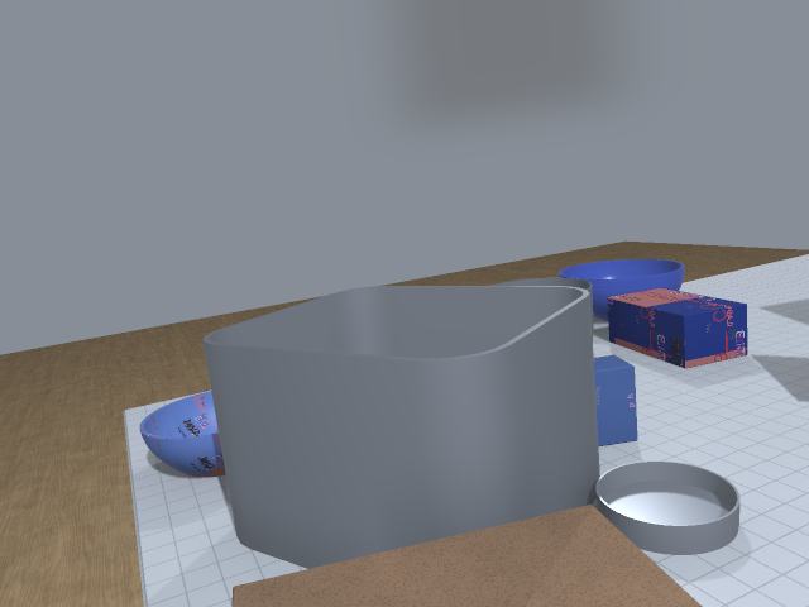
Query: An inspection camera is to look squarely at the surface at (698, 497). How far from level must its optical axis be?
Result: 90 degrees
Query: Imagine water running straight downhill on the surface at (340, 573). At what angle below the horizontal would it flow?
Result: 0 degrees
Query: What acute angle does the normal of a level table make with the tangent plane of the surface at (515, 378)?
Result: 0 degrees
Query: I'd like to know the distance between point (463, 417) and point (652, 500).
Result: 6.5 inches
